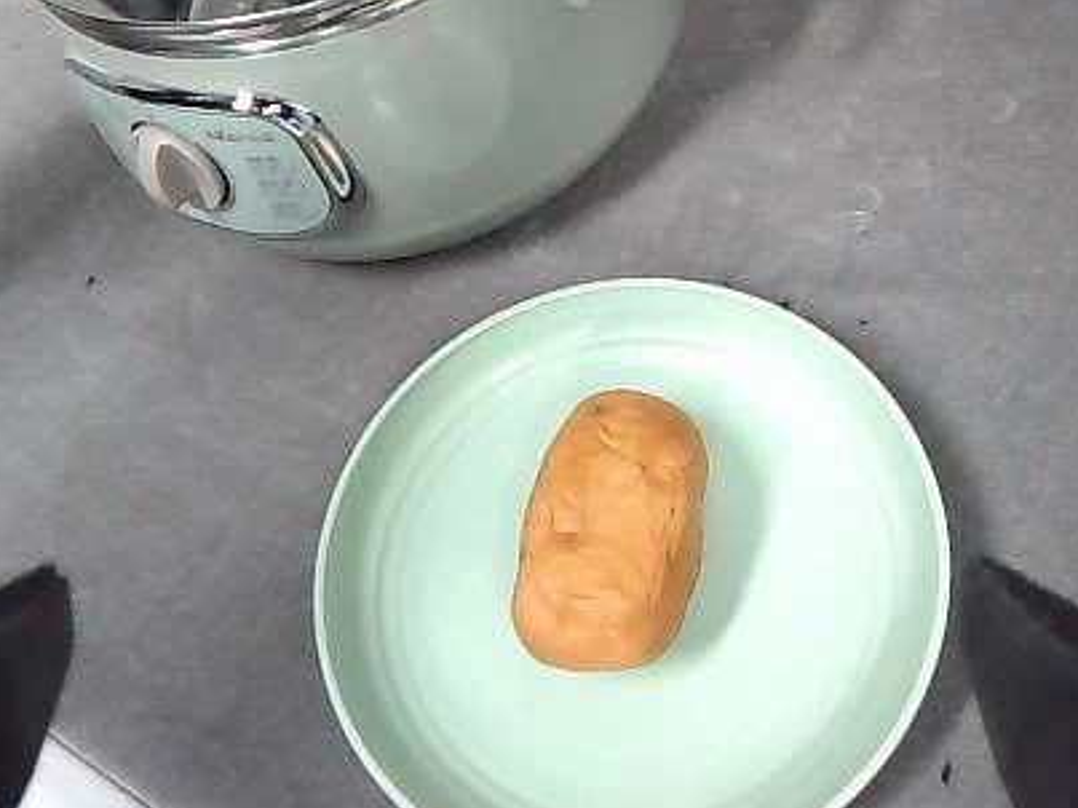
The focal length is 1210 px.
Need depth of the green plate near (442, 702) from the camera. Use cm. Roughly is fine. About 38 centimeters.
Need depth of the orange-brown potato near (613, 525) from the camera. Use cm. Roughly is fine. About 35 centimeters.
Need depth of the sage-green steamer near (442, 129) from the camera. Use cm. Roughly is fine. About 41 centimeters.
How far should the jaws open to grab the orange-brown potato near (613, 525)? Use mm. Approximately 53 millimeters.
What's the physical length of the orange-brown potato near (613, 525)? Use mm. Around 86 millimeters, longest side.
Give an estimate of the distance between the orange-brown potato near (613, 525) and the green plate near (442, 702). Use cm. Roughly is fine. It comes to 9 centimeters.
